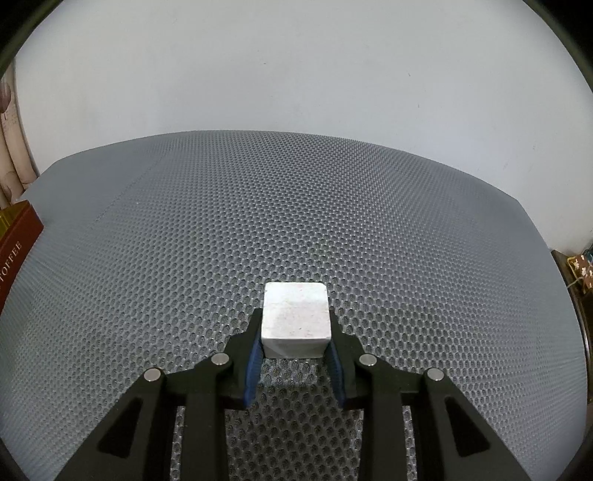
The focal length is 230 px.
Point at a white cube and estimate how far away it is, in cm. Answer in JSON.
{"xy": [295, 319], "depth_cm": 11.0}
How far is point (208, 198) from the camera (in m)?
0.220
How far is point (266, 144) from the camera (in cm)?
30.9
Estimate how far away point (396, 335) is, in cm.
13.5
